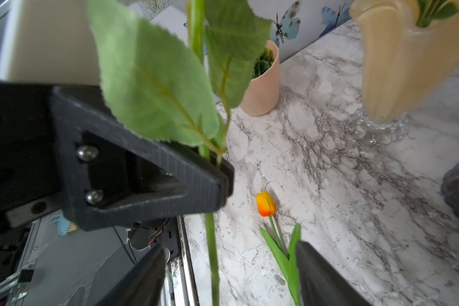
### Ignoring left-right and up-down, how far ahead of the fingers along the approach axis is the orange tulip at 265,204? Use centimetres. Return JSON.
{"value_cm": 18.9}

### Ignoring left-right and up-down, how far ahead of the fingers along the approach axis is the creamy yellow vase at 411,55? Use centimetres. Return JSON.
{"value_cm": 14.3}

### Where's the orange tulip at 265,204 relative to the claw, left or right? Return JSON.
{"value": "right"}

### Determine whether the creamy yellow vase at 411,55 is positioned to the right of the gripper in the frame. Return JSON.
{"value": true}

